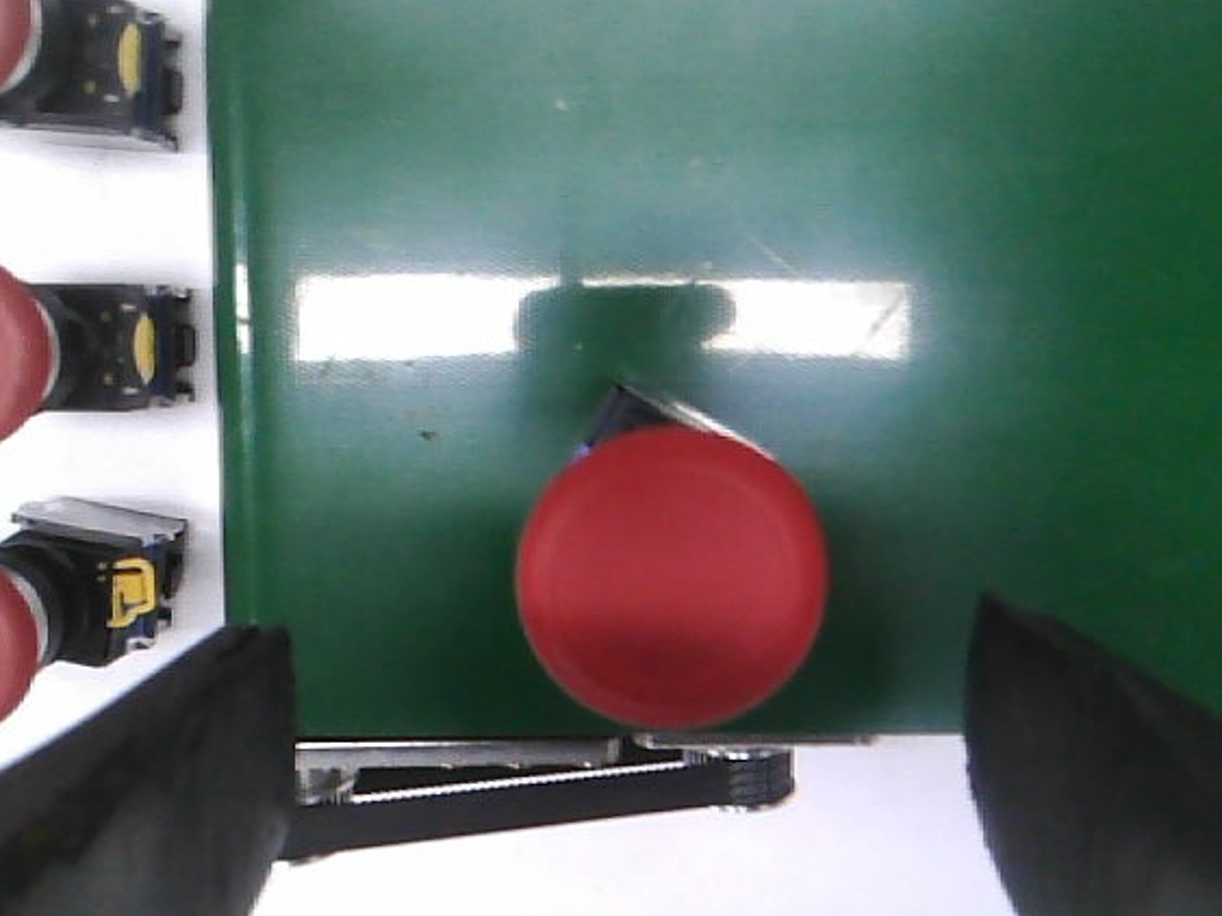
Could a parallel gripper set to 2 centimetres close around the red button at (x=671, y=552)? Return a boolean.
False
